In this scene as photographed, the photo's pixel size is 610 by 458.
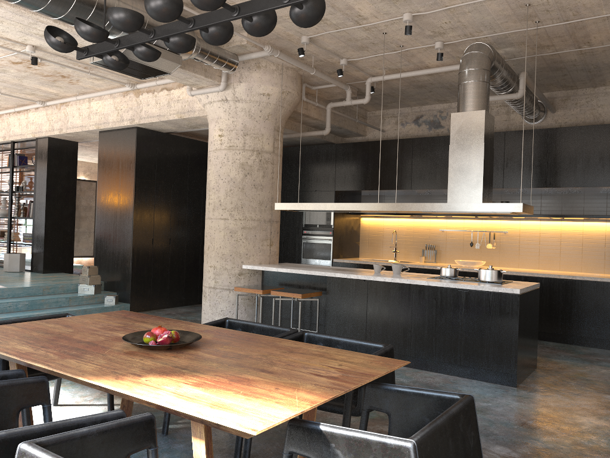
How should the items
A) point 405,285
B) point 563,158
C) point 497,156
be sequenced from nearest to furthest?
point 405,285 < point 563,158 < point 497,156

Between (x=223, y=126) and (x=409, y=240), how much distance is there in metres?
4.25

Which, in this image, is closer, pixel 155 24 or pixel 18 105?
pixel 155 24

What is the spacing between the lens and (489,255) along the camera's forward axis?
892 cm

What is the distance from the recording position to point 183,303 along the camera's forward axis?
9.49 meters

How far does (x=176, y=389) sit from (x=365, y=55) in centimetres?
584

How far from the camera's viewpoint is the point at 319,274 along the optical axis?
635cm

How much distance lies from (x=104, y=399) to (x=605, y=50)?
682cm

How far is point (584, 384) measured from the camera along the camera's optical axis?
530 centimetres

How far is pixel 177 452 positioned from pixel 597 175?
6467mm

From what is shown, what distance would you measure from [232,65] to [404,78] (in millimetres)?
2969

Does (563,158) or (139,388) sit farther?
(563,158)

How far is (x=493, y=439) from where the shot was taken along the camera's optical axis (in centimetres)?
375

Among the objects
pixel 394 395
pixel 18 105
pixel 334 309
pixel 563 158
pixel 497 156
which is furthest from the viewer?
pixel 18 105

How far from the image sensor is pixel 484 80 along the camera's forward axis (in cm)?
570

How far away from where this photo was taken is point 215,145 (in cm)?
732

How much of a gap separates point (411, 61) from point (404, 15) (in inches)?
63.3

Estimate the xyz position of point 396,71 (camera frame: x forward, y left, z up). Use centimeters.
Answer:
(767, -133, 229)

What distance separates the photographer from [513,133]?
7777mm

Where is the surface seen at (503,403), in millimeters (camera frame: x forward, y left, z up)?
(4589, -1720, -1514)

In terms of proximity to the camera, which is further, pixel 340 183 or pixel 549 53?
pixel 340 183

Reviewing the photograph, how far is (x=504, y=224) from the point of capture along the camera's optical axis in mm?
8790

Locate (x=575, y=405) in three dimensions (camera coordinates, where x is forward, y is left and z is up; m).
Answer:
(4.59, -2.35, -1.54)
